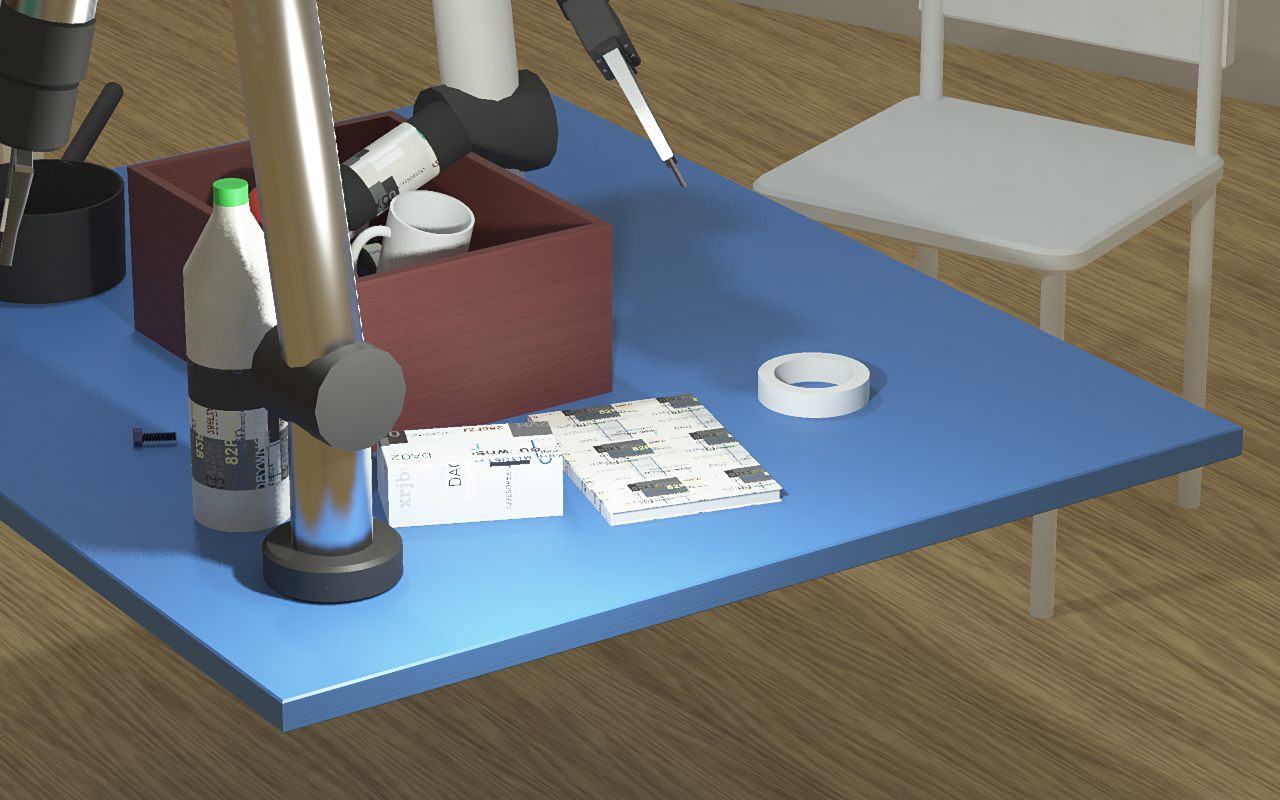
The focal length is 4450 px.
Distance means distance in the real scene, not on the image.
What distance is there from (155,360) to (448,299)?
0.370 m

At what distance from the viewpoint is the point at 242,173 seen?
4389mm

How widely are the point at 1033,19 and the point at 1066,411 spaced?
1308mm

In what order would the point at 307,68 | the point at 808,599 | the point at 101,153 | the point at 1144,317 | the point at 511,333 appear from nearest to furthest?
1. the point at 307,68
2. the point at 511,333
3. the point at 808,599
4. the point at 1144,317
5. the point at 101,153

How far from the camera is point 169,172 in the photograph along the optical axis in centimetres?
434.1

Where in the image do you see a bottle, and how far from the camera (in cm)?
(402, 161), 422.9 cm

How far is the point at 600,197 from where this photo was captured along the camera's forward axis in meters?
4.742

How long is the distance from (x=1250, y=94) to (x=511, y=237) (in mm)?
2869

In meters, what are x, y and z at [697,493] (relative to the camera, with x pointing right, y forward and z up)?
(0.051, 3.982, -0.084)

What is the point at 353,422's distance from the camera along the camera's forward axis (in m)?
3.745

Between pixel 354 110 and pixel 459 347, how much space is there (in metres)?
2.841

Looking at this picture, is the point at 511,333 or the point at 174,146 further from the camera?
the point at 174,146

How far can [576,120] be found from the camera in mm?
4977

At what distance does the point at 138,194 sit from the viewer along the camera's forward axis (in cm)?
431.7

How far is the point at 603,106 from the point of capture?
6934 millimetres

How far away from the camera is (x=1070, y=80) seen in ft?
23.133

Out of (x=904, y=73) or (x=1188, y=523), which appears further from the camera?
(x=904, y=73)

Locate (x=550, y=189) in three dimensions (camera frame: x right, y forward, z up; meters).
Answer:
(-0.096, 4.765, 0.225)
